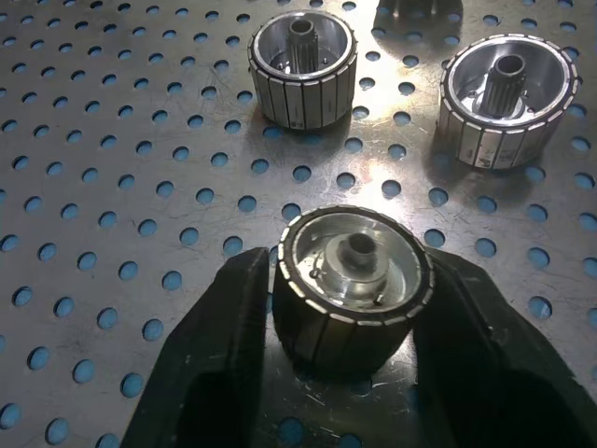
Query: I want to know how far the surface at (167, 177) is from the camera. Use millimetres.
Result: 132 millimetres
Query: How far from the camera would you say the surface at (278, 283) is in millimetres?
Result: 87 millimetres
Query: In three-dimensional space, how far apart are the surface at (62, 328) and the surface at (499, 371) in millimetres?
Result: 116 millimetres
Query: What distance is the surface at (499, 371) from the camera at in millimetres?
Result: 62 millimetres
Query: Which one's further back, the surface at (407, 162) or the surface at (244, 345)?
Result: the surface at (407, 162)
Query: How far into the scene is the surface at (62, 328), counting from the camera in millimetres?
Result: 110 millimetres
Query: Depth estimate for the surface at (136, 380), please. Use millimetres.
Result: 101 millimetres
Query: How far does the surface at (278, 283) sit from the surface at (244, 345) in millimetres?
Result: 21 millimetres
